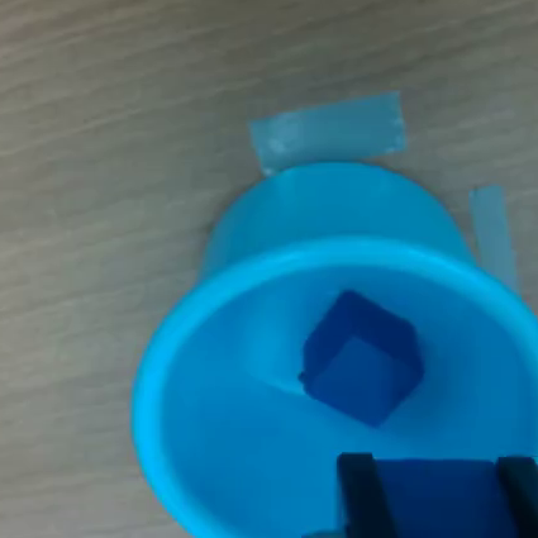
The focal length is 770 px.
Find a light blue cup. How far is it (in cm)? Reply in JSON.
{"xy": [237, 450], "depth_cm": 22.0}
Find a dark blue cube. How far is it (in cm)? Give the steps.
Pixel: (363, 367)
Opposite edges: (313, 333), (412, 389)
Apparent span = sqrt((412 - 313)^2 + (389 - 333)^2) = 114 px
True span ≈ 3.6 cm
Distance from the camera = focal length * true span / apparent span = 770 * 3.6 / 114 = 24.3 cm
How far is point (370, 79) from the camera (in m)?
0.219
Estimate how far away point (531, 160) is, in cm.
22.8
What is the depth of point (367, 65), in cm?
21.7
